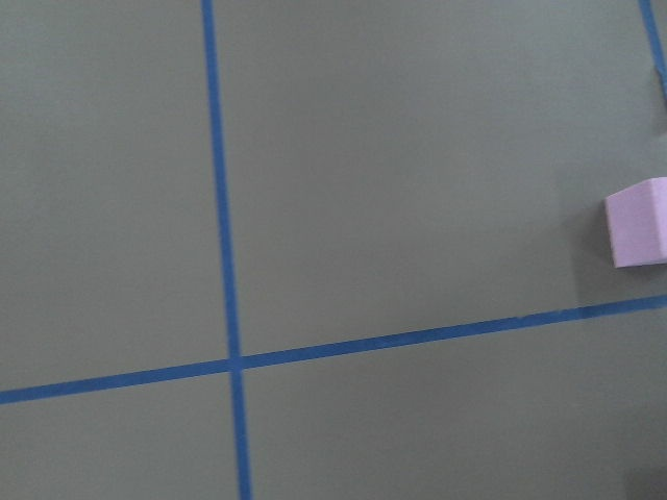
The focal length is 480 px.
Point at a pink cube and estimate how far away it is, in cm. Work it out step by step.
Location: (636, 208)
Edge pixels: (635, 185), (643, 264)
Size in pixels = sqrt((643 - 635)^2 + (264 - 185)^2) = 79 px
True size ≈ 6.1 cm
Distance from the camera = focal length * true size / size in pixels = 480 * 6.1 / 79 = 37.1 cm
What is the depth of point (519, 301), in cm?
40.2
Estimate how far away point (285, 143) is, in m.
0.42
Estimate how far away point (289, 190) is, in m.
0.41
